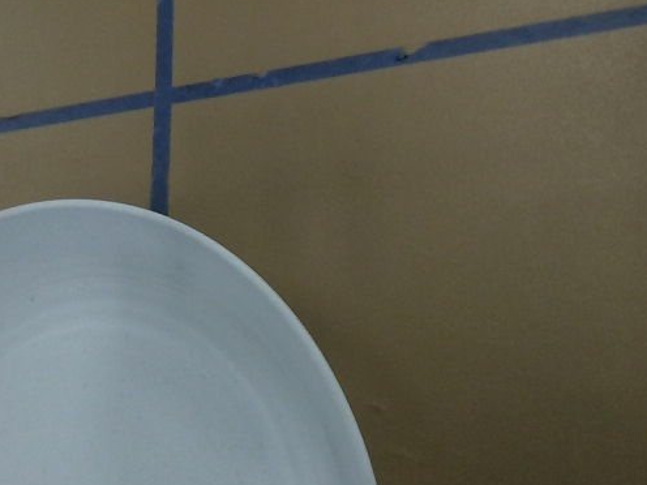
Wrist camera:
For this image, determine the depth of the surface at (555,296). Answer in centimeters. 24.8
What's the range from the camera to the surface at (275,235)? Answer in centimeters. 28.5
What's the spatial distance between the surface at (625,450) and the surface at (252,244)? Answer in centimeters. 17.9
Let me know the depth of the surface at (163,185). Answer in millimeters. 308
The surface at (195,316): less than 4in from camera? no
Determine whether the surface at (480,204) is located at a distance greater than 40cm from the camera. no
